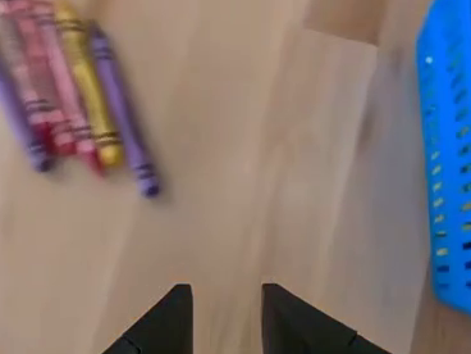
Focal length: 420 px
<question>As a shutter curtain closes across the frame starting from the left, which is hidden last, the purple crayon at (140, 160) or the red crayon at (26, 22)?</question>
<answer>the purple crayon</answer>
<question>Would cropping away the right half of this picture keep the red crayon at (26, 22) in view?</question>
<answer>yes</answer>
